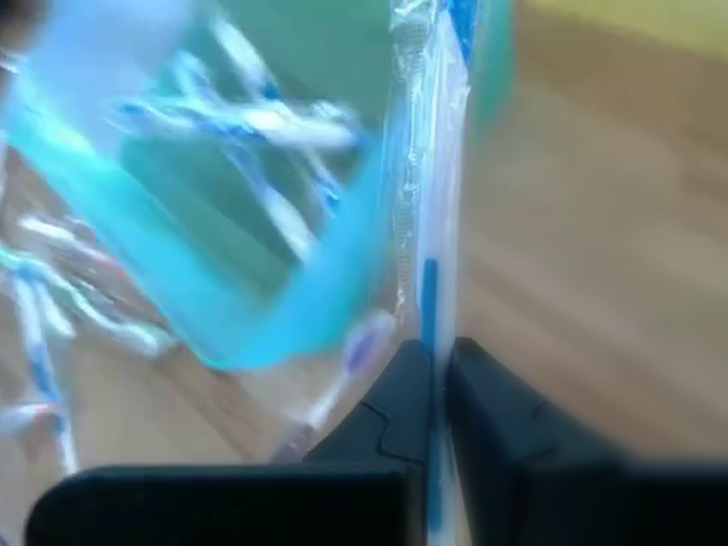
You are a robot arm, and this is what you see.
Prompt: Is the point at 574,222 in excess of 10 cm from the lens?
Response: Yes

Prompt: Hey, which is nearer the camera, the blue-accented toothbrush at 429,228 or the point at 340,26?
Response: blue-accented toothbrush at 429,228

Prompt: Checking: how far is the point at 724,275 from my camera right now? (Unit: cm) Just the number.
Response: 16.1

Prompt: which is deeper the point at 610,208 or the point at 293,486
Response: point at 610,208

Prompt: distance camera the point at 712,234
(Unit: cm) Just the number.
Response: 16.5

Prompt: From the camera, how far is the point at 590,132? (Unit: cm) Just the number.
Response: 19.2

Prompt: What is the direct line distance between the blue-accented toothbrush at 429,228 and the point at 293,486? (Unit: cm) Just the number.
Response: 7.5

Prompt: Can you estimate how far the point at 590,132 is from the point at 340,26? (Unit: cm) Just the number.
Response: 15.0

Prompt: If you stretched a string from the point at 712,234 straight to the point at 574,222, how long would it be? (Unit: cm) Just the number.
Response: 4.7

